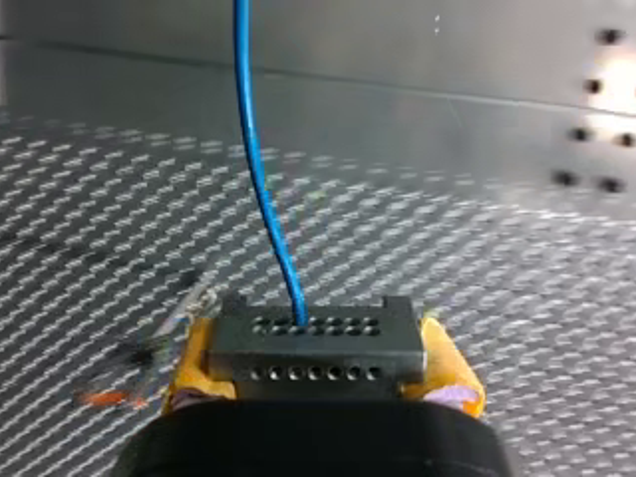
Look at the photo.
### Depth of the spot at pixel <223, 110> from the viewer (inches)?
16.5 inches

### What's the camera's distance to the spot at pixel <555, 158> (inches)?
16.0 inches

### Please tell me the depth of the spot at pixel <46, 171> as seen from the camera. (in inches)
17.7 inches

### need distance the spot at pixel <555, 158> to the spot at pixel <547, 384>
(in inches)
6.9 inches

